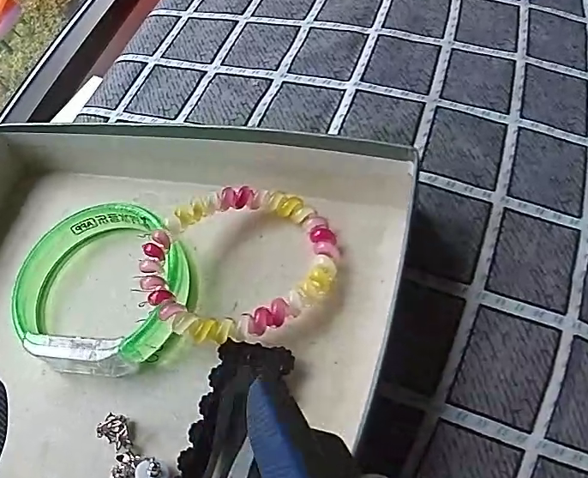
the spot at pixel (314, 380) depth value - 17.6 cm
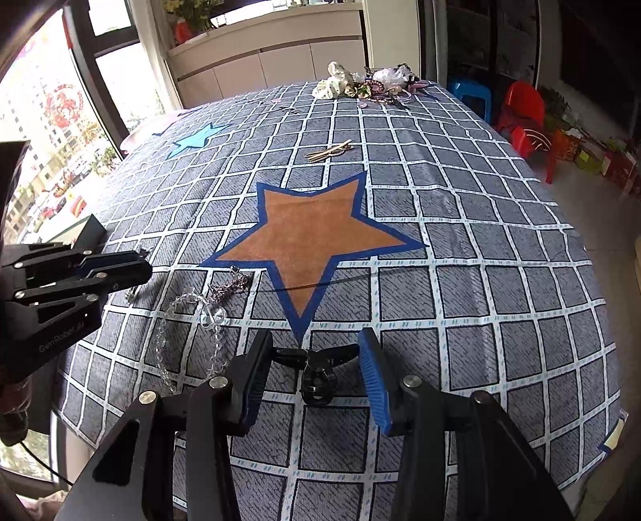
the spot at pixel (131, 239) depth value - 22.1 cm
